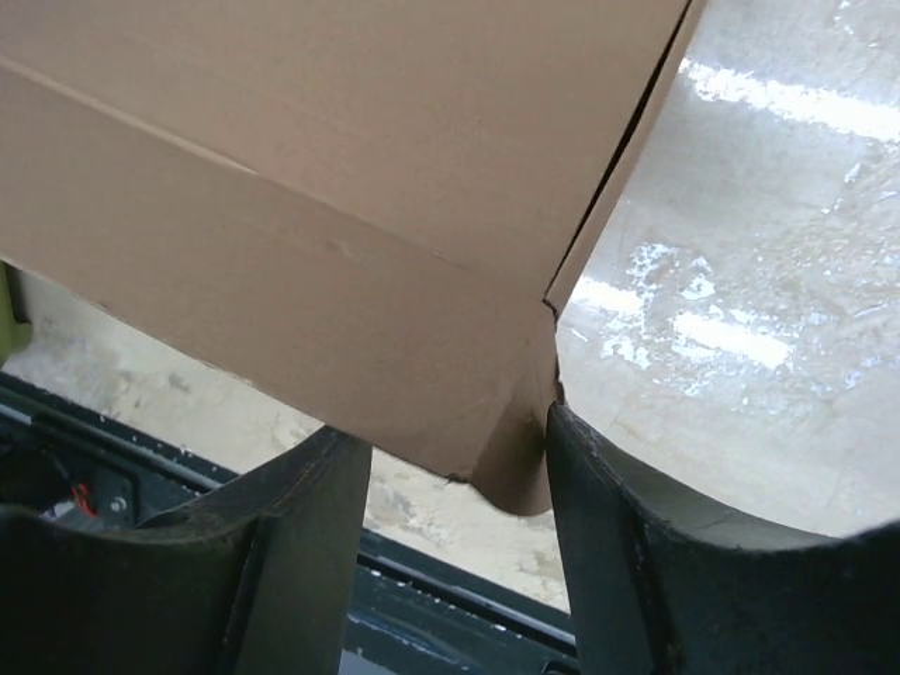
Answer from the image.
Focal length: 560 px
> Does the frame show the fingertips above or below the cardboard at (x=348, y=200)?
In the frame, the fingertips are below the cardboard at (x=348, y=200).
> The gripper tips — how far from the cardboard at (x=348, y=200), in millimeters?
About 62 millimeters straight-line.
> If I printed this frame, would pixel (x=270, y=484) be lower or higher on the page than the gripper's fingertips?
In the frame, pixel (x=270, y=484) appears lower than the gripper's fingertips.
